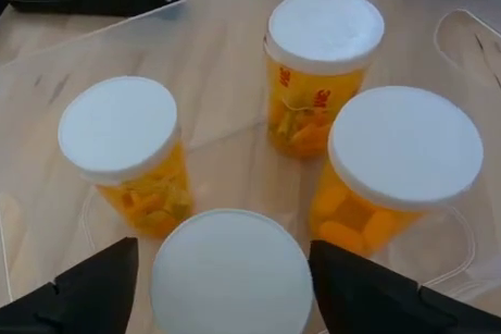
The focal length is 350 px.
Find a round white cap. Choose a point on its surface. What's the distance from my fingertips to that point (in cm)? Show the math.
Where the fingertips would meet: pixel (231, 259), depth ~ 11.0 cm
Round white cap: pixel (117, 123), depth ~ 12.3 cm
Forward = object depth - fingertip depth = 12.3 - 11.0 = 1.3 cm
Right of the fingertips ~ -3.8 cm
Down from the fingertips ~ -4.5 cm
Straight-line distance = sqrt(forward**2 + right**2 + down**2) = sqrt(1.3**2 + (-3.8)**2 + (-4.5)**2) = 6.0 cm
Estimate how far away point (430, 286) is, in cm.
15.7
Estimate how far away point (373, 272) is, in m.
0.08
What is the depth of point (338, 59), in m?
0.13
